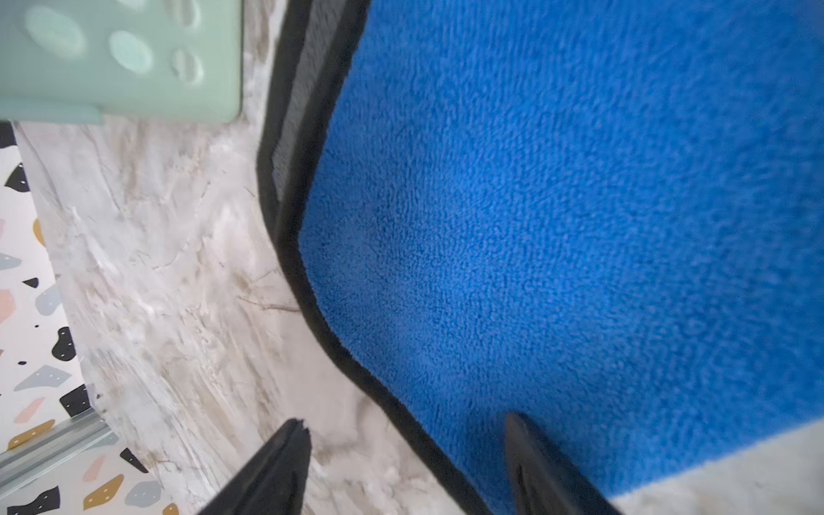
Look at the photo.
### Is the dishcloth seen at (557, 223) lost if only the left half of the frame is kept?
Yes

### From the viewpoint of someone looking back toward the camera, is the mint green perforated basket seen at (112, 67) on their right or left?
Right

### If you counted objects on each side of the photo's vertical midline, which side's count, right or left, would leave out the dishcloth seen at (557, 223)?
Left

